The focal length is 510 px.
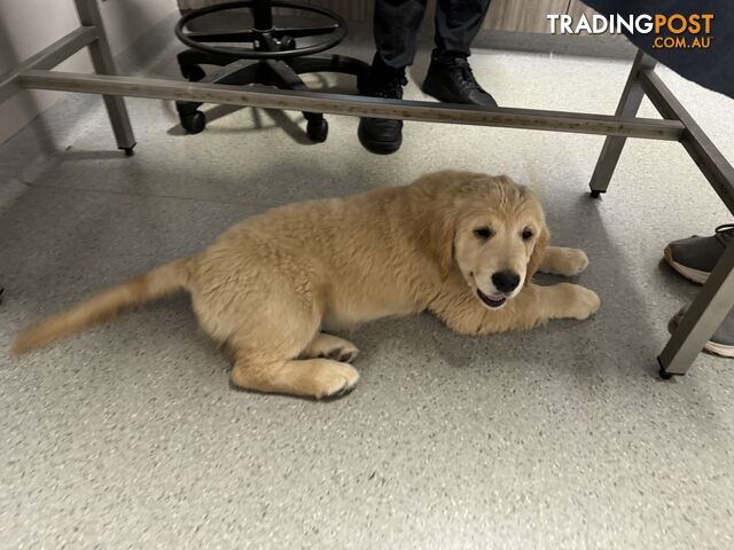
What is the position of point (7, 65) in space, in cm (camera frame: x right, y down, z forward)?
(-99, -58, 142)

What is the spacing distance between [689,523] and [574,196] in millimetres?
926

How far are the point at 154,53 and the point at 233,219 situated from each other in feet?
4.03

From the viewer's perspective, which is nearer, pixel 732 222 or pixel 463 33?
pixel 732 222

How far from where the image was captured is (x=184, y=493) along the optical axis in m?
0.80

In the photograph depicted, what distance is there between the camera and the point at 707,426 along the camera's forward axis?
92cm

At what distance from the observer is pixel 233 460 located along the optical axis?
2.77ft

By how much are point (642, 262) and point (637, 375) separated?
0.37 meters

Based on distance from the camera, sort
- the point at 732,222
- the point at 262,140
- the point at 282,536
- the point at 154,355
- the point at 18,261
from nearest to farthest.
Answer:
the point at 282,536 → the point at 154,355 → the point at 18,261 → the point at 732,222 → the point at 262,140

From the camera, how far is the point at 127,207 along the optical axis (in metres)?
1.36

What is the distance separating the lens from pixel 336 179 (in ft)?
4.94

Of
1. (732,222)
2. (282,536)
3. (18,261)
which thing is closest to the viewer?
(282,536)

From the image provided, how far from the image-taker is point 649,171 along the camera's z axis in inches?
62.6

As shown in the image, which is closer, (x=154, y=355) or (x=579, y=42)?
(x=154, y=355)

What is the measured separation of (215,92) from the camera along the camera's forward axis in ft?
3.43

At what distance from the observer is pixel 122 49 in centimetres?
203

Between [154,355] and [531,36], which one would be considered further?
[531,36]

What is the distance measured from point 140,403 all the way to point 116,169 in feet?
2.85

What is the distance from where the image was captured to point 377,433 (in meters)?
0.89

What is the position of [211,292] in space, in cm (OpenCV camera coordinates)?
(-27, 3, 90)

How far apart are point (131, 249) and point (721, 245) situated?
4.55 ft

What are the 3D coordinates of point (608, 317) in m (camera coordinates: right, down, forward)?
(0.52, 0.09, 1.11)

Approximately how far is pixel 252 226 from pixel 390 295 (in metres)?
0.29
